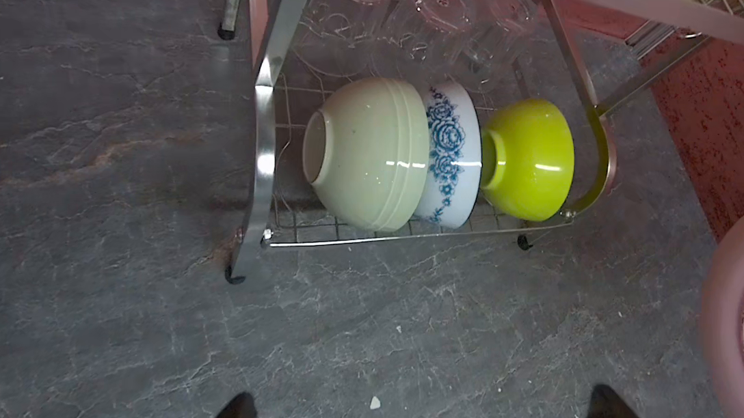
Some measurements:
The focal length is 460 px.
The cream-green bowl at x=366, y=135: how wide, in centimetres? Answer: 9.5
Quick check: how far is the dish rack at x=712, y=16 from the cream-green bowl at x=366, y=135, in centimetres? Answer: 20.5
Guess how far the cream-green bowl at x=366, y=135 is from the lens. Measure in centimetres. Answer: 31.5
